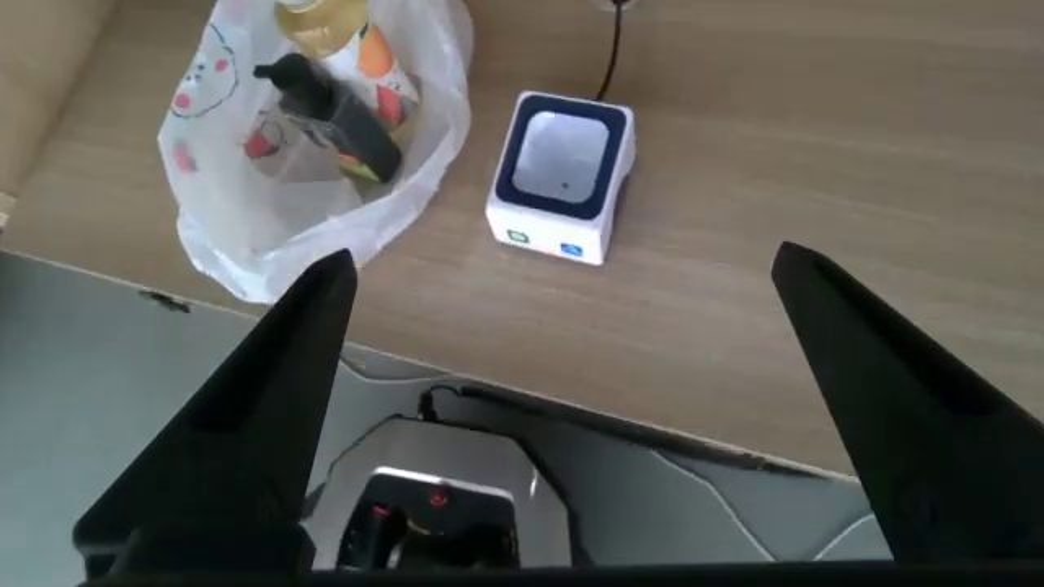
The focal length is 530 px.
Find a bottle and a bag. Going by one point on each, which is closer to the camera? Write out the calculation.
Bottle: at (320, 105), depth ≈ 39.3 cm
Bag: at (263, 220), depth ≈ 45.7 cm
Depths: 39.3 < 45.7
Answer: bottle
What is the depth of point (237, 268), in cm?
38.6
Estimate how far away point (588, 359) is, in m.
0.401
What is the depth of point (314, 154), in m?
0.507
